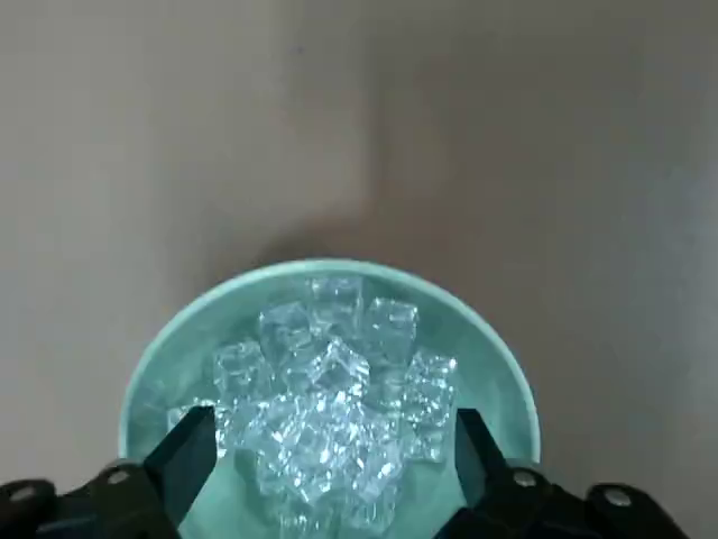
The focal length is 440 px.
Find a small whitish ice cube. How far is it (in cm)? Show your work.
Position in the image: (389, 319)
Edges: (363, 324), (415, 337)
Size in pixels = √((415 - 363)² + (337 - 324)²) = 54 px
Physical size ≈ 2.0 cm
Distance = focal length · physical size / size in pixels = 440 · 2.0 / 54 = 16.3 cm
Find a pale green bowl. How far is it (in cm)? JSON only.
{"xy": [228, 510], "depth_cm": 17.0}
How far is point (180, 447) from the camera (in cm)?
11.5
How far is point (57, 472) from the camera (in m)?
0.197
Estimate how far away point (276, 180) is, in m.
0.171
